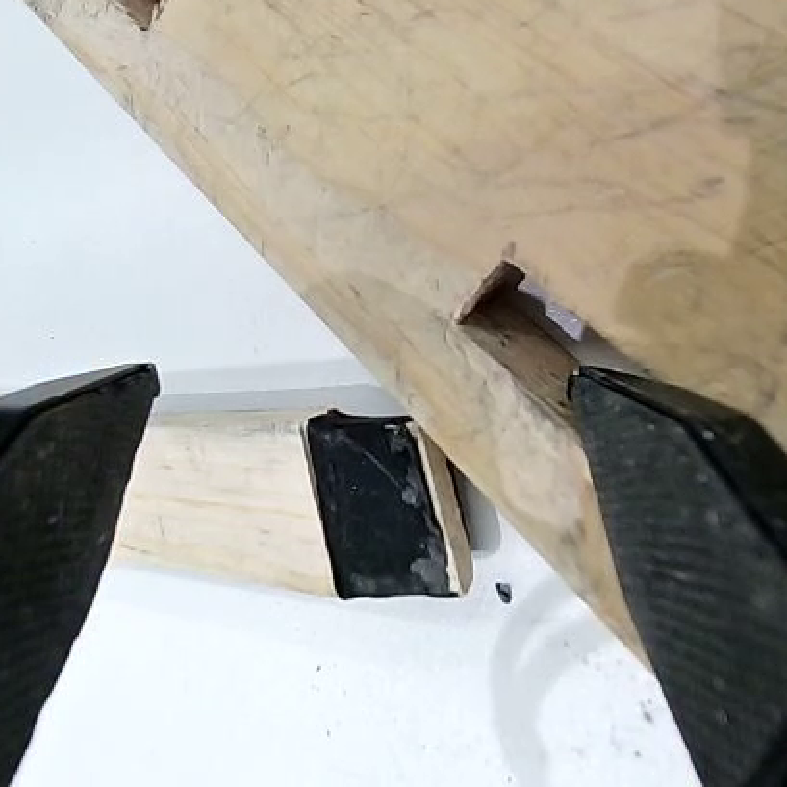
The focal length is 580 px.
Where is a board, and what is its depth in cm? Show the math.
Pixel: (229, 499)
Edge pixels: (290, 587), (305, 412)
Size in pixels = sqrt((305 - 290)^2 + (587 - 412)^2) = 176 px
True size ≈ 4.2 cm
Depth = focal length * true size / size in pixels = 580 * 4.2 / 176 = 13.8 cm
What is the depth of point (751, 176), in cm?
8.8
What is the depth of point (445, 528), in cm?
11.7
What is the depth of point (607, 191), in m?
0.097
